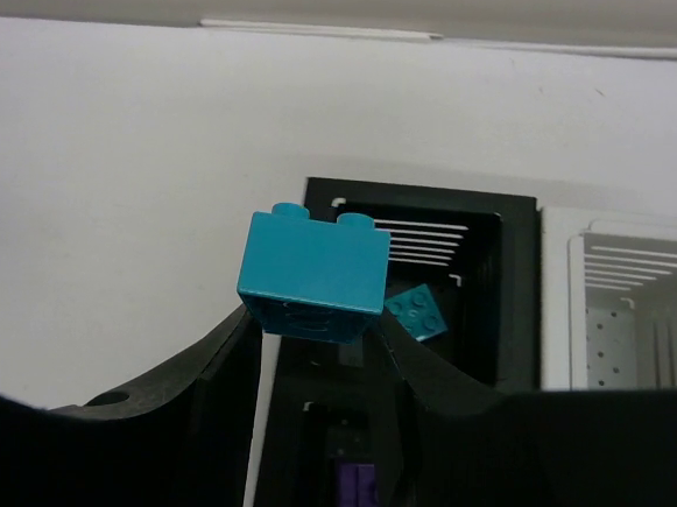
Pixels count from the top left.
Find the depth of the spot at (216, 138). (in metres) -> 0.385
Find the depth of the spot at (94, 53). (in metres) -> 0.426
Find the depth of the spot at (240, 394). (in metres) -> 0.106
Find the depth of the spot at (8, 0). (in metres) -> 0.461
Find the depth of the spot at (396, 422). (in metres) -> 0.075
